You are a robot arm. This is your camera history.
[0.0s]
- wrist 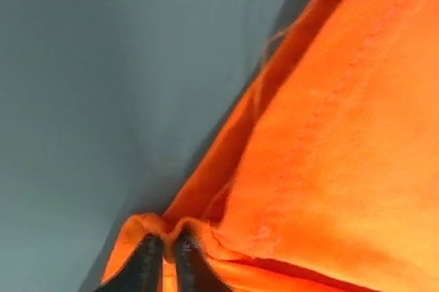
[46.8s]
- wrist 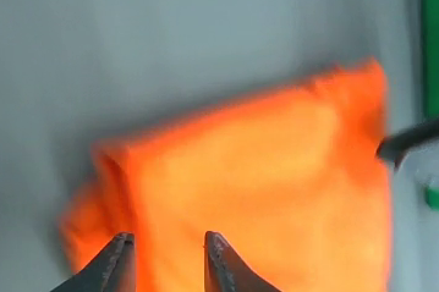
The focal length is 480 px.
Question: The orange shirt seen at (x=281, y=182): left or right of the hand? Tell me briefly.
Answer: The answer is right.

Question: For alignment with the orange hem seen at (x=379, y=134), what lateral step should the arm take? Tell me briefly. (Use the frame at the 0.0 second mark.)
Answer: Around 5.7 centimetres right.

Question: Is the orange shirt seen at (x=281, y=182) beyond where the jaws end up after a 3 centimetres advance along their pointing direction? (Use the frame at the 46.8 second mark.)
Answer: yes

